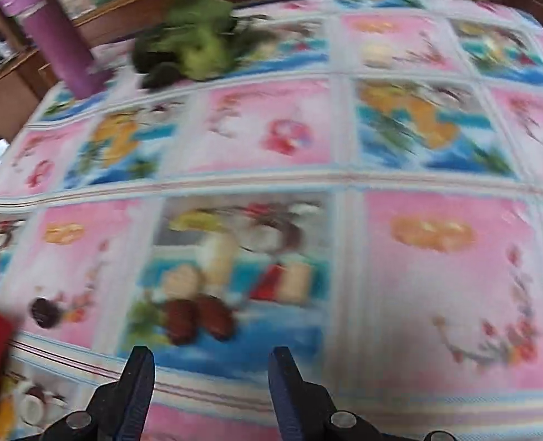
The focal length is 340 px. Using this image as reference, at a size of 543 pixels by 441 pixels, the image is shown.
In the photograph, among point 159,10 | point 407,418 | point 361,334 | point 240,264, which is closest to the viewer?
point 407,418

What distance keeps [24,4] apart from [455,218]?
519 mm

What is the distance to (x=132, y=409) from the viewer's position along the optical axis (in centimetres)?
7.6

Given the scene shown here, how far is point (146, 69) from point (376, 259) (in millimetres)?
316

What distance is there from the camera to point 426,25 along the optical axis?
350 mm

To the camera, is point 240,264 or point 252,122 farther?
point 252,122

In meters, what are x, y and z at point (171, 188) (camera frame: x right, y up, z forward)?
(-0.078, 0.026, 0.262)

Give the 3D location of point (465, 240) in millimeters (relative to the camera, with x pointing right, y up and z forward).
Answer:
(123, -8, 190)

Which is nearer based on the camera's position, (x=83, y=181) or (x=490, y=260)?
(x=490, y=260)

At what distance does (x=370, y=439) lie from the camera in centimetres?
6.7

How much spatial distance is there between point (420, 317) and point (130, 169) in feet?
0.854

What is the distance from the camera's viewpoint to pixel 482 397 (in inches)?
5.33

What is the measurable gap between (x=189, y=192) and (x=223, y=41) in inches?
7.78

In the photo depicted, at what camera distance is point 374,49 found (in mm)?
338

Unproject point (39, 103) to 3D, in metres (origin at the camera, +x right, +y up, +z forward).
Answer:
(-0.974, 0.556, 1.180)

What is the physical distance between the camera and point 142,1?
1.008m

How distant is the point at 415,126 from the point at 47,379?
1.105 feet

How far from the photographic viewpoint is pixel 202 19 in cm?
31.3

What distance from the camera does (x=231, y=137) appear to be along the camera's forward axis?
0.937ft

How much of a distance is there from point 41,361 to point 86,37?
1389 mm

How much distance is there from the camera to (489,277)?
6.80 inches

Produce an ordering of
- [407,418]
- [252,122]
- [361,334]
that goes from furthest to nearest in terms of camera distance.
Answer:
1. [252,122]
2. [361,334]
3. [407,418]
